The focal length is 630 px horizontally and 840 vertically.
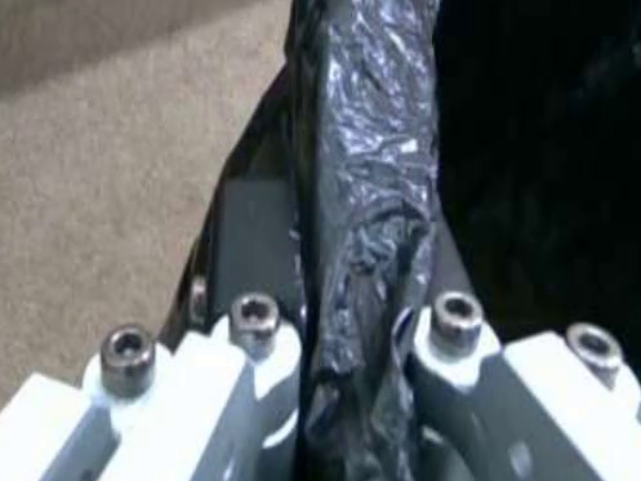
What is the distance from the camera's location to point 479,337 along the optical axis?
0.10 m

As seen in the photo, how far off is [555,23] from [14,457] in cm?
18.5

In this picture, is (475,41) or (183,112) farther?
(183,112)

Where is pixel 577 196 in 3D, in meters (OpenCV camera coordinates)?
(0.094, -0.013, 0.244)

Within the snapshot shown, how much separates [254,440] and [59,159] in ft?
1.49

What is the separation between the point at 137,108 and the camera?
21.79 inches

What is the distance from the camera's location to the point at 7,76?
487 millimetres

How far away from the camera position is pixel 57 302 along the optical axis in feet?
1.48

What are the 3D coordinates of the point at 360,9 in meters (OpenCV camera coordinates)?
(0.007, -0.032, 0.115)

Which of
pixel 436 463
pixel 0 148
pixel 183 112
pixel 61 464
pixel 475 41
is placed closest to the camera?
pixel 61 464

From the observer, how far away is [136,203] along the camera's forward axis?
0.52 metres

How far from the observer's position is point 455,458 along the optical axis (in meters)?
0.10

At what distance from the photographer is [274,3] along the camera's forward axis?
2.347 feet

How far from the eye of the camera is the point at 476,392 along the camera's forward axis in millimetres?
91

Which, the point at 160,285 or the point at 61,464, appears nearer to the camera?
the point at 61,464

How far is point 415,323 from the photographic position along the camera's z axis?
0.318 feet

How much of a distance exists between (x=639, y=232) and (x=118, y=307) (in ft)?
1.19

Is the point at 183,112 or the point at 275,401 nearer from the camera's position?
the point at 275,401

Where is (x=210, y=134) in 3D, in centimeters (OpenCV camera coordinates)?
(-10.6, -7.7, 59.3)

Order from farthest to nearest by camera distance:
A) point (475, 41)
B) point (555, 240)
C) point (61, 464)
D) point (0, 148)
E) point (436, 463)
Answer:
point (0, 148)
point (555, 240)
point (475, 41)
point (436, 463)
point (61, 464)

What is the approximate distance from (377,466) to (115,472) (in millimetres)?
37

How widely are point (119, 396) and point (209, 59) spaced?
56.9 centimetres

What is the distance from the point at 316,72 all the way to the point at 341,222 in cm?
2.5
